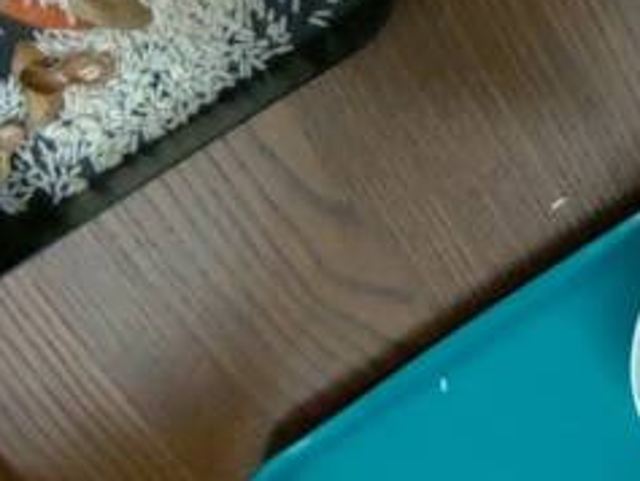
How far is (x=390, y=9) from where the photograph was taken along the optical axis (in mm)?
279

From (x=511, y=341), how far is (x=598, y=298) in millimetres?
36

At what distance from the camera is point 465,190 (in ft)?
0.987

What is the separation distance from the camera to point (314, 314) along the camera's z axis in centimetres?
33.0

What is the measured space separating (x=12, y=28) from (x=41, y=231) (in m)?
0.070

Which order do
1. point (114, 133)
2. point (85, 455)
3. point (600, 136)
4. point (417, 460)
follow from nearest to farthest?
point (600, 136) → point (114, 133) → point (417, 460) → point (85, 455)

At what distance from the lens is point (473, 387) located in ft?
1.066

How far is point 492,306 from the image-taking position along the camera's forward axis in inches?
11.87

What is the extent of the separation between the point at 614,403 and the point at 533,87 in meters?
0.123

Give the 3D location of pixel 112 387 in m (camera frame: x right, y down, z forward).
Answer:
(-0.077, 0.057, 0.358)

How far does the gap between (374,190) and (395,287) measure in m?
0.037

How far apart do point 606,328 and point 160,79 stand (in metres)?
0.176

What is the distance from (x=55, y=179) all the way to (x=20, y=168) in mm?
12

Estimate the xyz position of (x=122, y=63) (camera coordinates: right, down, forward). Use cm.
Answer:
(-6.2, -5.8, 30.7)

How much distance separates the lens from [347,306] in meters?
0.326

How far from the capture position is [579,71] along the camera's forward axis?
0.279 meters

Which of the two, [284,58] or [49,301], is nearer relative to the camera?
[284,58]

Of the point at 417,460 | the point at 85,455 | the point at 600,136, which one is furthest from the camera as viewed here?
the point at 85,455

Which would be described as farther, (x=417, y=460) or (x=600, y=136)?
(x=417, y=460)

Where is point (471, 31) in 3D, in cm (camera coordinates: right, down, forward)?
(5.0, -6.8, 28.2)

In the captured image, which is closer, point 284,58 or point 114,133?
point 284,58

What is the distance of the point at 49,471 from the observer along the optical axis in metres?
0.378

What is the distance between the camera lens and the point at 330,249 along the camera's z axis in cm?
31.9
